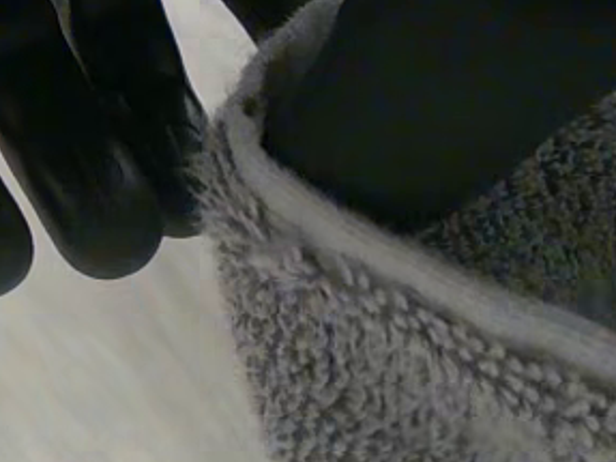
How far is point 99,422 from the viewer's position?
1.994ft

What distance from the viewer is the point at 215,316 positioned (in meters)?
0.664

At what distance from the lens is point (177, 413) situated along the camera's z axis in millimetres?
627

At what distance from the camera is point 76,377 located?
2.006ft
